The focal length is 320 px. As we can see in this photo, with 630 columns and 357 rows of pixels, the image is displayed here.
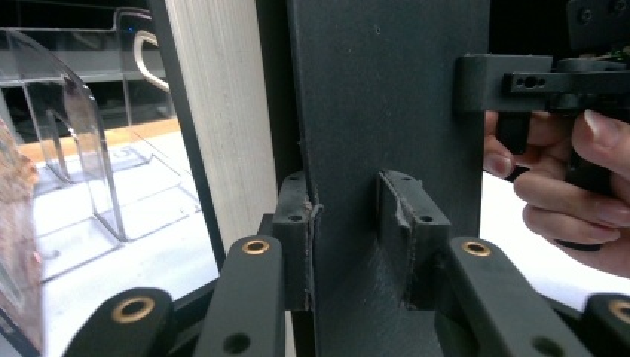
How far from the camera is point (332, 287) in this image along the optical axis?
0.338 feet

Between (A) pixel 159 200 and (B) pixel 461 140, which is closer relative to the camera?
(B) pixel 461 140

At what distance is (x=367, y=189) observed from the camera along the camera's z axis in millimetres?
117

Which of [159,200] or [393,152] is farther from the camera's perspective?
[159,200]

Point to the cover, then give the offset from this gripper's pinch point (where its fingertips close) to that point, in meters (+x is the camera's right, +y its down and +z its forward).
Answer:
(387,112), offset (0.017, -0.032, 0.007)

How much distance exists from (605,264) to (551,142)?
79 millimetres

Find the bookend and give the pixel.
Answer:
(76,149)

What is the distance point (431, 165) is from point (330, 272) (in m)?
0.087

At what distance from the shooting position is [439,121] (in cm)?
15.7

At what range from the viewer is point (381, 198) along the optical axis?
4.51 inches

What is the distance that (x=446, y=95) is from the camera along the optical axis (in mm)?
159

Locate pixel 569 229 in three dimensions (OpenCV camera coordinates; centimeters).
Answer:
(15.0, 3.0, 18.9)

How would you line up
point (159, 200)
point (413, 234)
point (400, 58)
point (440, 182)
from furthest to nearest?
point (159, 200) → point (440, 182) → point (400, 58) → point (413, 234)

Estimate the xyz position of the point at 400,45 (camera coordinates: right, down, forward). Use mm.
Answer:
(31, -49, 118)

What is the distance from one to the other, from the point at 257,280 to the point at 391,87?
0.288 ft

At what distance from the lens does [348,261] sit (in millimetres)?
109

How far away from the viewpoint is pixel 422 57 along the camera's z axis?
0.133 m

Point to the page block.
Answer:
[216,121]

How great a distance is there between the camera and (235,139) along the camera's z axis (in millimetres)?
116

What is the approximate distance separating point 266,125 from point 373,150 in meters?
0.040
